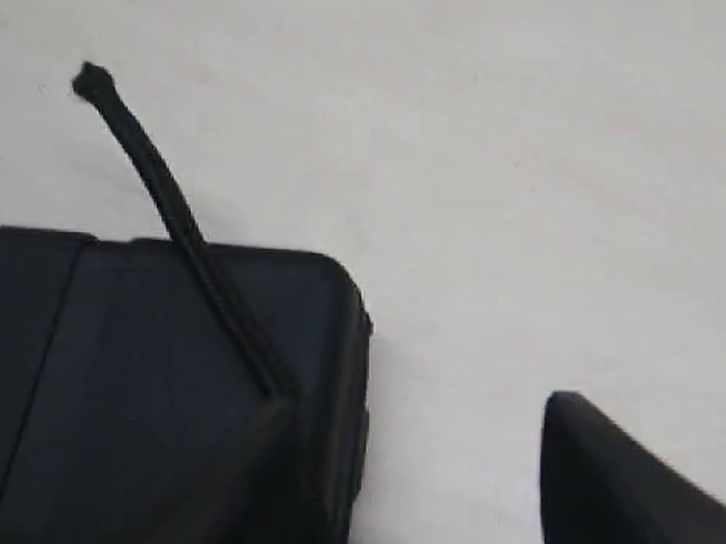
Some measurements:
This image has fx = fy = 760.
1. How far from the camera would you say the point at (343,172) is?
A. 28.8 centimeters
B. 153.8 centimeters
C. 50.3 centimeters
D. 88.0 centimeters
A
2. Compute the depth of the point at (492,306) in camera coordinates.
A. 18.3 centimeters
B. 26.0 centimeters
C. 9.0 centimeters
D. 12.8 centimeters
B
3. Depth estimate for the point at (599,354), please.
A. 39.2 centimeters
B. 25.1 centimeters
B
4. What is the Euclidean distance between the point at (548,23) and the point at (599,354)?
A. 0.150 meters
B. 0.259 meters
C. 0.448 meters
A
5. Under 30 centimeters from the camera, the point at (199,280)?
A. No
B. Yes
B
